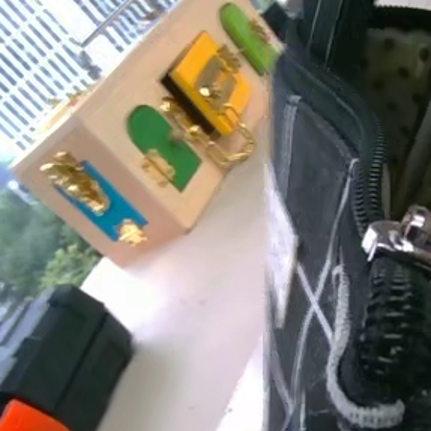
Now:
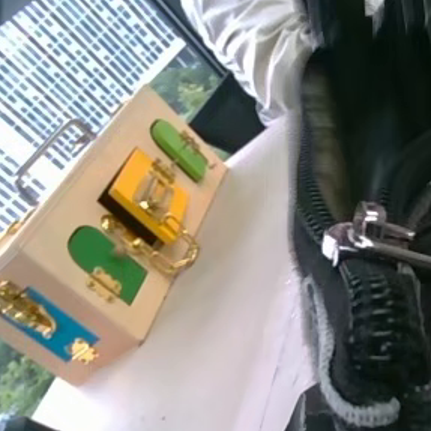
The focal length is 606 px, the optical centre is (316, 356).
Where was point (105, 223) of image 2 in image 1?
[165, 105]
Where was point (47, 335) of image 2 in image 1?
[98, 212]
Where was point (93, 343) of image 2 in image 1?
[142, 225]
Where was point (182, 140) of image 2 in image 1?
[251, 28]
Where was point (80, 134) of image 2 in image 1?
[148, 10]
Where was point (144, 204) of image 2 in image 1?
[205, 92]
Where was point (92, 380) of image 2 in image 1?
[137, 262]
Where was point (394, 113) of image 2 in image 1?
moved
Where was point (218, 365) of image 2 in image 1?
[261, 256]
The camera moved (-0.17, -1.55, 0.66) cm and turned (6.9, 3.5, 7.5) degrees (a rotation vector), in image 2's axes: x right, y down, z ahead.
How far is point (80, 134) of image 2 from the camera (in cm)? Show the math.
Match in image 1: (148, 10)
Lens distortion: too large to triangulate
Estimated depth ≈ 55.1 cm
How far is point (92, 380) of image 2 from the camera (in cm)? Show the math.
Match in image 1: (137, 262)
Lens distortion: small
Corrected for the turn = (137, 262) rotated by (-6.9, -3.5, -7.5) degrees = (92, 361)
Parallax in y = 361 − 380 = -19 px
Pixels from centre = 361 − 356 = 5 px
Depth = (focal length × move down − pixels from centre × move ahead) / parallax = (606 × (-1.55) − 5 × 0.66) / (-19) = (-939.3 − 3.3) / (-19) = -942.6 / (-19) = 49.6 cm
